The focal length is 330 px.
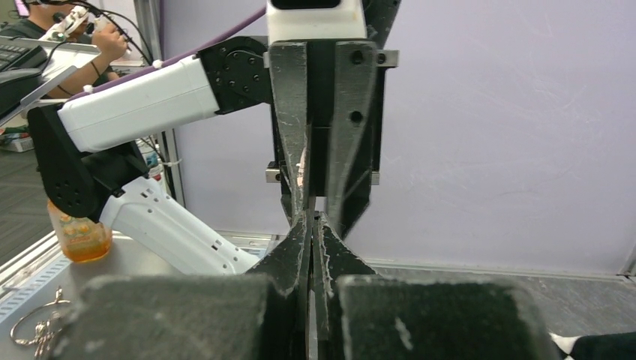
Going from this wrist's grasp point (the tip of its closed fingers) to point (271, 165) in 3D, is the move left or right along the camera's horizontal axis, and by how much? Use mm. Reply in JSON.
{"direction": "left", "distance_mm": 30}

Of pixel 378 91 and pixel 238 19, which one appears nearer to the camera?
pixel 378 91

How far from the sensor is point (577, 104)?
23.11 inches

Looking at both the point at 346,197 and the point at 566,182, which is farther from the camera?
the point at 566,182

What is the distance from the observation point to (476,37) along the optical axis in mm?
556

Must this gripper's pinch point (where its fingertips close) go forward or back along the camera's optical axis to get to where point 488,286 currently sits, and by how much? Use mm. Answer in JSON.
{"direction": "back", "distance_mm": 116}

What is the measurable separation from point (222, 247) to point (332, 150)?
28.7 cm

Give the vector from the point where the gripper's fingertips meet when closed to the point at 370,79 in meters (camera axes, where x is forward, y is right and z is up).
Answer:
(0.023, 0.030, 0.071)

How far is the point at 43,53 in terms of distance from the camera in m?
0.455

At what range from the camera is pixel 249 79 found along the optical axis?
26.9cm

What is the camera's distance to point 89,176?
33.9 cm

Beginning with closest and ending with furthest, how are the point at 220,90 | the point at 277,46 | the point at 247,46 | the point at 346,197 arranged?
the point at 277,46 < the point at 346,197 < the point at 247,46 < the point at 220,90

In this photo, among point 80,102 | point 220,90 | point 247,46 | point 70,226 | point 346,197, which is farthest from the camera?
point 70,226

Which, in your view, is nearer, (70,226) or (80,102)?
(80,102)

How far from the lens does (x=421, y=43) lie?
0.566 m

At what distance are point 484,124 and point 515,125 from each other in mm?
57

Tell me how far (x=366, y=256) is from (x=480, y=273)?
245mm

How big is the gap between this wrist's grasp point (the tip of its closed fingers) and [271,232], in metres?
0.617

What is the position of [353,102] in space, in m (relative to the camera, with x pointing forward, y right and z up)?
(0.173, 0.020, 0.042)

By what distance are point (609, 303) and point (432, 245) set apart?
318mm

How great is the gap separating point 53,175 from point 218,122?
1.116 ft

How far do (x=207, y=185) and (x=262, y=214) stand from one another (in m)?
0.135

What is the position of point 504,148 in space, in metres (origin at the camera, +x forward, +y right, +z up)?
(0.631, 0.368, 0.063)

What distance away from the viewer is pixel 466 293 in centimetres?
3.3

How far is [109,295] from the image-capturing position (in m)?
0.033

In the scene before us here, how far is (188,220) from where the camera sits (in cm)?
40.0

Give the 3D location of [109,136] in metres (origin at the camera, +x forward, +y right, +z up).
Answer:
(0.324, -0.209, 0.045)
